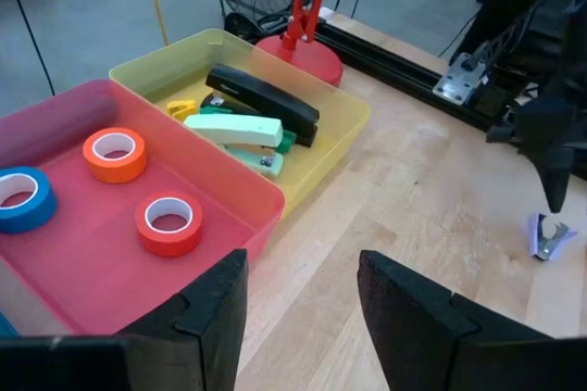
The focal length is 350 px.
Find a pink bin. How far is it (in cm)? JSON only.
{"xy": [80, 260], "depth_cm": 31.5}
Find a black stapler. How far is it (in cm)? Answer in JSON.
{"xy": [278, 104], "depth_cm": 42.6}
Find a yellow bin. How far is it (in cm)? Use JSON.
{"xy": [164, 75], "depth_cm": 45.8}
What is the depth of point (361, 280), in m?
0.102
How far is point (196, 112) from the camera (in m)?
0.456
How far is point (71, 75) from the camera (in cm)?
206.1
